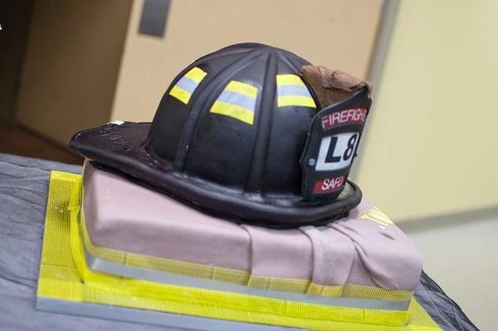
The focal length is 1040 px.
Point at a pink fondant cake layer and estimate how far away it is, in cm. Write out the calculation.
Position in the image: (247, 244)
Edge pixels: (83, 209), (419, 267)
Size in the image = √((419 - 83)² + (267 - 209)²) = 341 px
True size ≈ 40.5 cm
Depth = focal length × true size / size in the image = 1040 × 40.5 / 341 = 123.5 cm
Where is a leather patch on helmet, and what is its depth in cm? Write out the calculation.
Position in the image: (333, 146)
Edge pixels: (311, 200), (363, 87)
Size in the image = √((363 - 311)² + (200 - 87)²) = 124 px
True size ≈ 15.0 cm
Depth = focal length × true size / size in the image = 1040 × 15.0 / 124 = 125.8 cm
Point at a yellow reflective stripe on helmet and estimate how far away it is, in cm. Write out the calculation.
Position in the image: (236, 101)
Edge pixels: (211, 107), (256, 97)
Size in the image = √((256 - 211)² + (107 - 97)²) = 46 px
True size ≈ 5.6 cm
Depth = focal length × true size / size in the image = 1040 × 5.6 / 46 = 126.6 cm
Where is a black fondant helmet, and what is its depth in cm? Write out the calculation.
Position in the image: (240, 140)
Edge pixels: (78, 133), (354, 150)
Size in the image = √((354 - 78)² + (150 - 133)²) = 277 px
True size ≈ 33.6 cm
Depth = focal length × true size / size in the image = 1040 × 33.6 / 277 = 126.2 cm
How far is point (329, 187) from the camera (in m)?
1.28
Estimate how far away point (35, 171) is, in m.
1.56
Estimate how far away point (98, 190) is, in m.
1.23
